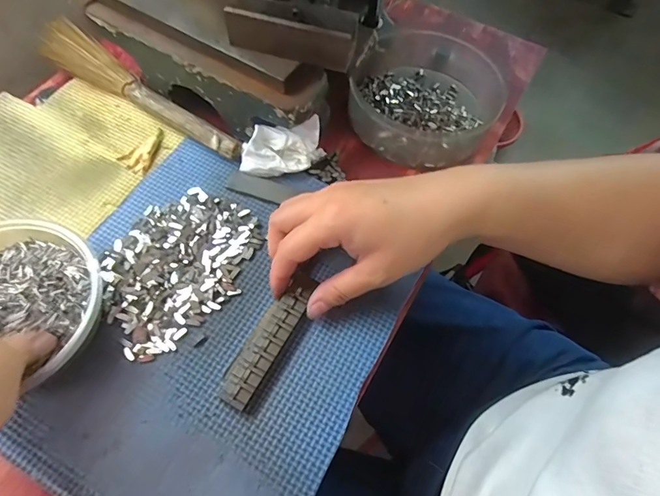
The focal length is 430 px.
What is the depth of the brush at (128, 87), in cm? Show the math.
Opposite edges: (46, 24), (236, 160)
Real size across the line of sight ≈ 20.7 cm
Apparent size = sqrt((236 - 46)^2 + (160 - 24)^2) = 234 px
Distance from the camera = focal length * real size / apparent size = 430 * 20.7 / 234 = 38.0 cm
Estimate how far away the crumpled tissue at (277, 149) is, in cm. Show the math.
Opposite edges: (238, 168), (326, 153)
Real size across the line of sight ≈ 7.3 cm
Apparent size = sqrt((326 - 238)^2 + (168 - 153)^2) = 89 px
Distance from the camera = focal length * real size / apparent size = 430 * 7.3 / 89 = 35.3 cm
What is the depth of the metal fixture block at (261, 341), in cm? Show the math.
Opposite edges: (309, 276), (227, 403)
Real size across the line of sight ≈ 10.3 cm
Apparent size = sqrt((309 - 227)^2 + (403 - 276)^2) = 151 px
Distance from the camera = focal length * real size / apparent size = 430 * 10.3 / 151 = 29.3 cm
